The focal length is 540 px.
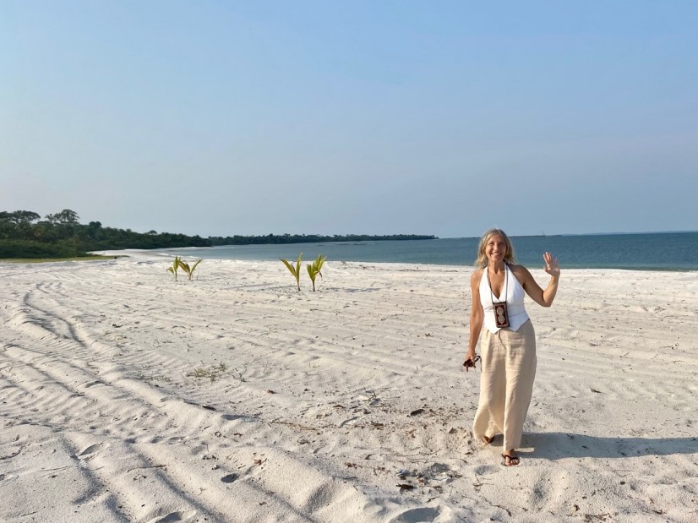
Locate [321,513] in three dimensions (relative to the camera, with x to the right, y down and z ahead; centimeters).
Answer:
(-13, 121, 261)

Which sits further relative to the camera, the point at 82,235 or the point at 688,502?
the point at 82,235

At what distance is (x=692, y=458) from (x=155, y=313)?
834 centimetres

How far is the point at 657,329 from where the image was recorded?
7005mm

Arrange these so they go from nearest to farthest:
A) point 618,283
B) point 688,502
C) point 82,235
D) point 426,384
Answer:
point 688,502, point 426,384, point 618,283, point 82,235

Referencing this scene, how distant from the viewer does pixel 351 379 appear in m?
5.11

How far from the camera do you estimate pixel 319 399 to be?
14.8ft

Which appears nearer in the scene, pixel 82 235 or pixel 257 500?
pixel 257 500

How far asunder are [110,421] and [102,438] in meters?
0.40

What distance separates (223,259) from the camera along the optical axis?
1310 inches

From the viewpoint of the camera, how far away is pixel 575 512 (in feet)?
8.33

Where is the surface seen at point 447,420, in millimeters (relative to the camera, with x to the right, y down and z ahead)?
(711, 1145, 3870)

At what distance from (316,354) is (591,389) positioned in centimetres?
286

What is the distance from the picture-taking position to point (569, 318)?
8130mm

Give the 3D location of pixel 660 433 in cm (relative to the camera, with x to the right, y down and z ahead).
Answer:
(208, 115, 354)

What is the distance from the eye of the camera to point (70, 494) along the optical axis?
284 cm

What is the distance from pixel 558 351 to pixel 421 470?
11.6 ft

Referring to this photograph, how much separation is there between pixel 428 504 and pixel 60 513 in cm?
177

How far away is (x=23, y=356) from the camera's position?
20.7ft

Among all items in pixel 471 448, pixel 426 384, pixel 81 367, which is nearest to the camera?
pixel 471 448

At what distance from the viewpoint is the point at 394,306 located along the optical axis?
9.95 metres

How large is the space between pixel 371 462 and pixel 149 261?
29773mm
